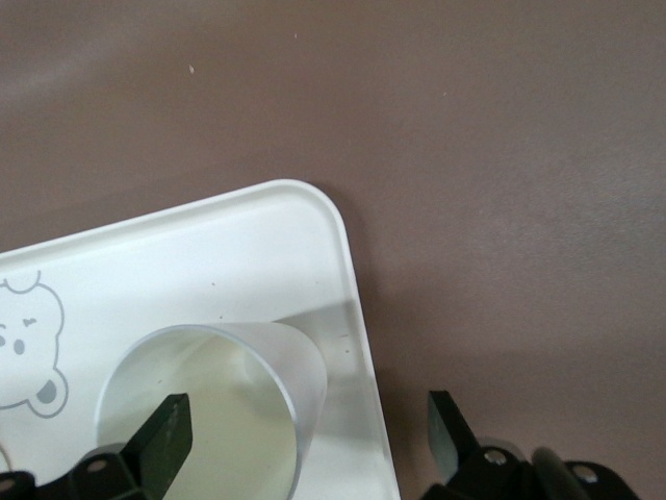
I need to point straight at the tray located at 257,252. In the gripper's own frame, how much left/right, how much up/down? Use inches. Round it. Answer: It's 1 in left and 2 in up.
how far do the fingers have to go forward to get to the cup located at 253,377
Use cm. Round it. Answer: Approximately 5 cm.
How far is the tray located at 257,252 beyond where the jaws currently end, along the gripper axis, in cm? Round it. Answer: 6 cm ahead.
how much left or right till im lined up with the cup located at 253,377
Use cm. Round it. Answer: 3 cm left or so.
